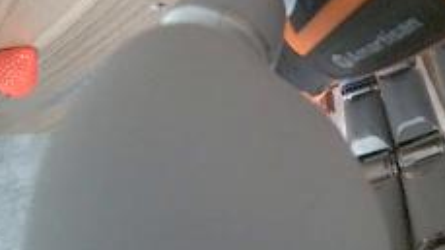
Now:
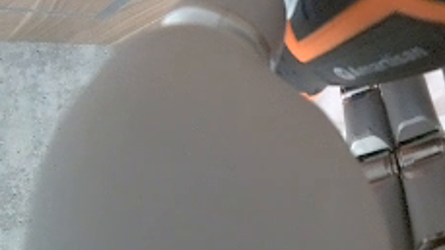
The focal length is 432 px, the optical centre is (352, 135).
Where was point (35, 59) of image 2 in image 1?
out of view
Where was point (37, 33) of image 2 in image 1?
out of view
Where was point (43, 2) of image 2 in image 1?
out of view
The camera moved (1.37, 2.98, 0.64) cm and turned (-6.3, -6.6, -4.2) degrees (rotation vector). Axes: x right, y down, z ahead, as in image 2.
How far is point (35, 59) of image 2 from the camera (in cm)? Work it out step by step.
In image 1: out of view, so can't triangulate
Depth: about 81.0 cm
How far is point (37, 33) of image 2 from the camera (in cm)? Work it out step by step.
In image 1: out of view, so can't triangulate
Depth: about 75.4 cm
